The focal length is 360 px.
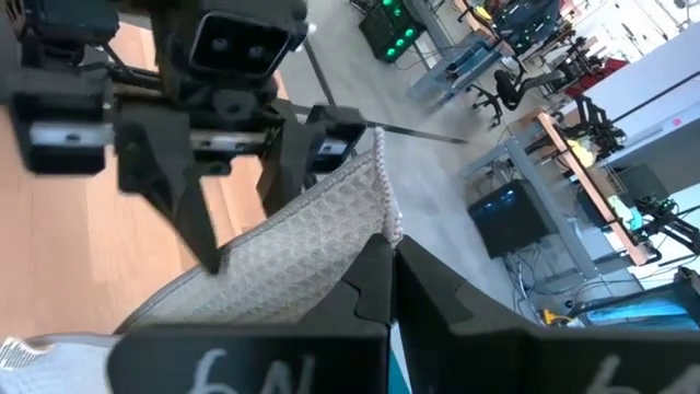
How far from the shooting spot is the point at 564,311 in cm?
317.4

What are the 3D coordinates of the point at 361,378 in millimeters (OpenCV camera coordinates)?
(1, 19, 36)

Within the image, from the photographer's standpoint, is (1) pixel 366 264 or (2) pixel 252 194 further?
(2) pixel 252 194

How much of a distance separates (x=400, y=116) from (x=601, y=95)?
8.075 feet

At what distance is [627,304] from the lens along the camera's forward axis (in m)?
2.935

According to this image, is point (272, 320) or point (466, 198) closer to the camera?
point (272, 320)

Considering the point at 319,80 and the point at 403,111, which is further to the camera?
the point at 403,111

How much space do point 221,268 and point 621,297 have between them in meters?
3.796

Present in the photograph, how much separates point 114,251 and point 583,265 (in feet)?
10.628

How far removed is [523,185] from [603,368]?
10.503ft

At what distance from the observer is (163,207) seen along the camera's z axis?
6.81 inches

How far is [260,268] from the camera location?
14.1 cm

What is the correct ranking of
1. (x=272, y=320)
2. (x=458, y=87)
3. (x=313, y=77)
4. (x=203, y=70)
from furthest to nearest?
1. (x=458, y=87)
2. (x=313, y=77)
3. (x=203, y=70)
4. (x=272, y=320)

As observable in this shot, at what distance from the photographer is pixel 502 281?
2.898 metres

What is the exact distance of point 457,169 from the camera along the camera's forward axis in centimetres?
347.1

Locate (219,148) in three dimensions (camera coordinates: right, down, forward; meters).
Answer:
(-0.078, -0.028, 0.213)

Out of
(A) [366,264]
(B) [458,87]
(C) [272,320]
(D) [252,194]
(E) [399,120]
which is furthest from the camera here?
(B) [458,87]

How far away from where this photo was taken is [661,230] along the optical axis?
2792 millimetres

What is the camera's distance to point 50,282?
14.10 inches

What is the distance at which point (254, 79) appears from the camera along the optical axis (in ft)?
0.653

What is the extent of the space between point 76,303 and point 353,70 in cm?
309.7

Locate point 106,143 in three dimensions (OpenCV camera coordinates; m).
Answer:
(-0.123, -0.026, 0.178)

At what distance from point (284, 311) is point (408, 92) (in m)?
3.779
